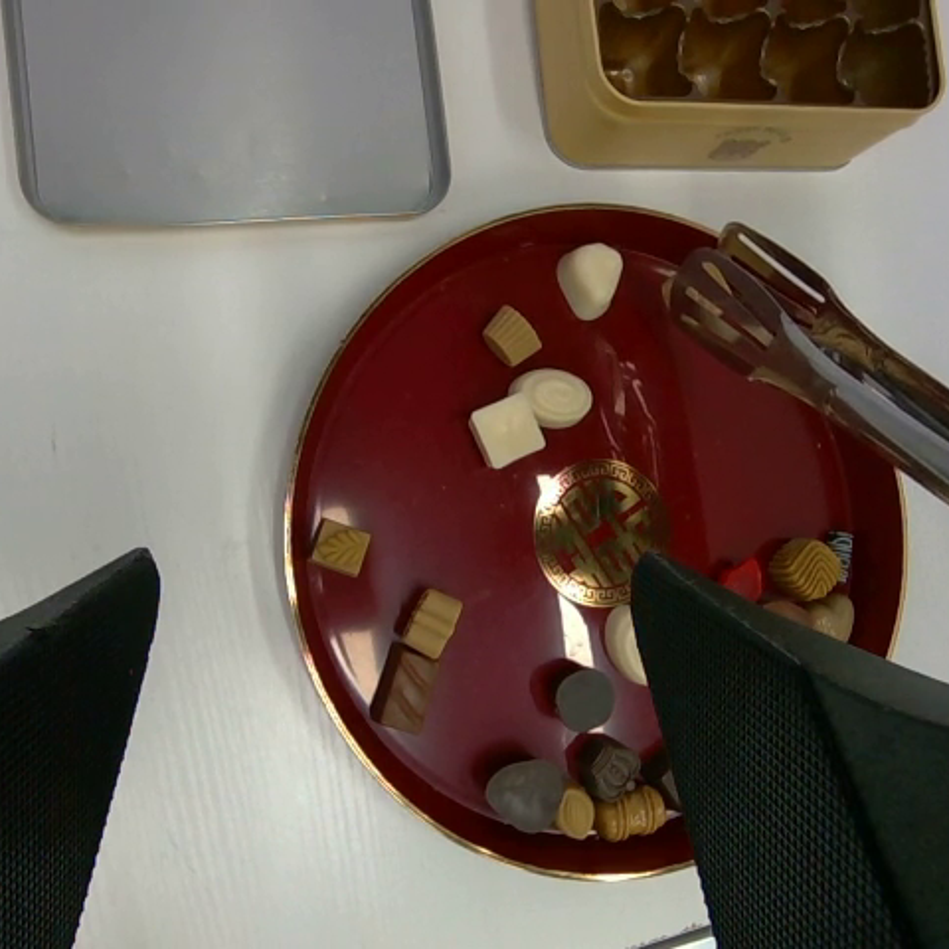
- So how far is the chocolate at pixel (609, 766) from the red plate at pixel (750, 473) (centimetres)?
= 15.9
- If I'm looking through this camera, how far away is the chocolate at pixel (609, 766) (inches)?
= 13.5
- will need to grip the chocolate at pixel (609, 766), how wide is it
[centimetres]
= 2.6
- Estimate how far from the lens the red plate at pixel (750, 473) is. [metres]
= 0.386
